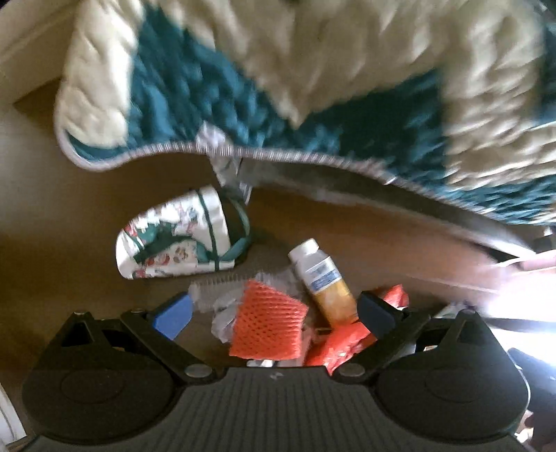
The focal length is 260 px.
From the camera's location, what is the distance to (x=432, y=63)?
8.2 cm

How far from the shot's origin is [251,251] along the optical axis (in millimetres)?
396

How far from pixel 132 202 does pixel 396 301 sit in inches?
18.04

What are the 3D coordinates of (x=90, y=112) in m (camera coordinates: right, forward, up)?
(-0.121, 0.124, 0.078)

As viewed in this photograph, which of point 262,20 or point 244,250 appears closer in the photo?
point 262,20

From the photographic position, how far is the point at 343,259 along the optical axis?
0.398 m

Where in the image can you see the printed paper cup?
(181, 239)

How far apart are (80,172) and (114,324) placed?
511 millimetres

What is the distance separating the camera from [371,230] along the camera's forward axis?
410 mm

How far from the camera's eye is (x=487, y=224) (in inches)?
11.86

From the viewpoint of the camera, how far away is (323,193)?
31.4 cm

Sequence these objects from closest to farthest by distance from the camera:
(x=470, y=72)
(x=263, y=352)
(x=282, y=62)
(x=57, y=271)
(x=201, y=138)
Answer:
(x=470, y=72)
(x=282, y=62)
(x=201, y=138)
(x=263, y=352)
(x=57, y=271)

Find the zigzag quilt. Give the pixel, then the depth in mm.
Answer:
(313,104), 149 mm

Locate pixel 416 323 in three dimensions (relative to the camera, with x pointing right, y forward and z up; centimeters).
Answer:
(5.3, 8.2, -3.4)

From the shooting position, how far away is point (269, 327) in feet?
0.988

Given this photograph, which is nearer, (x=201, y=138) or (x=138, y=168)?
(x=201, y=138)

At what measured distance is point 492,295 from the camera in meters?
0.385

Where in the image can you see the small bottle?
(321, 281)

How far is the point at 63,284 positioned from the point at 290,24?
0.536 metres

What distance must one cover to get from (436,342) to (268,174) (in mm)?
267
